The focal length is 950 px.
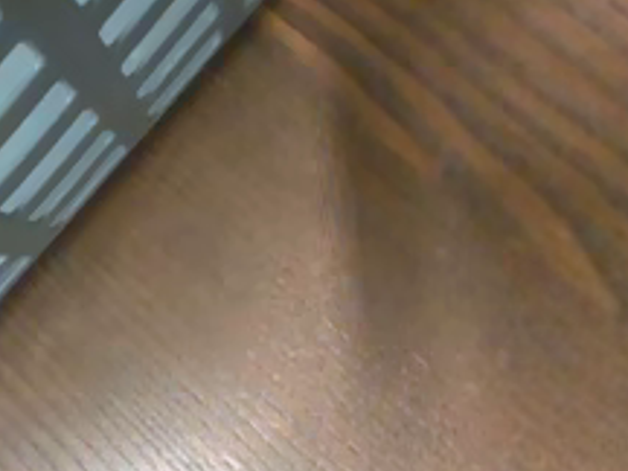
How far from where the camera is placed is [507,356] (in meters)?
0.268

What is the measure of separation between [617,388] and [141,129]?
5.60 inches

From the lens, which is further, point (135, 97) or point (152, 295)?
point (152, 295)

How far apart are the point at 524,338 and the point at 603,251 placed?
0.103 ft

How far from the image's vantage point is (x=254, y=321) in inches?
10.62

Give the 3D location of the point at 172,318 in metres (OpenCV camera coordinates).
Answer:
(-0.041, 0.024, 0.270)

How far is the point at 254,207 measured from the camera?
0.274 metres

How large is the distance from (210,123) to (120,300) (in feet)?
0.192

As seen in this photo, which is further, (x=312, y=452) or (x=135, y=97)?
(x=312, y=452)

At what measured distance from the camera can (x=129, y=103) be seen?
200 millimetres

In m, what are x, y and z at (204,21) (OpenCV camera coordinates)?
(-0.025, -0.047, 0.208)

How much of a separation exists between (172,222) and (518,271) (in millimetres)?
96

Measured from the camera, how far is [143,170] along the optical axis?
276 millimetres

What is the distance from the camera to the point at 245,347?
0.269 meters

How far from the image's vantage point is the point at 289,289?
271 millimetres

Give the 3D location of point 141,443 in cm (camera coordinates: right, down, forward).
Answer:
(-4.9, 5.9, 26.5)

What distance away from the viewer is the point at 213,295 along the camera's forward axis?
271mm

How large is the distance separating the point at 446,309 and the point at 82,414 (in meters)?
0.106

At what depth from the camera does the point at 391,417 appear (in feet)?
0.872

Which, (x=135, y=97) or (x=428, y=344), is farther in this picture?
(x=428, y=344)
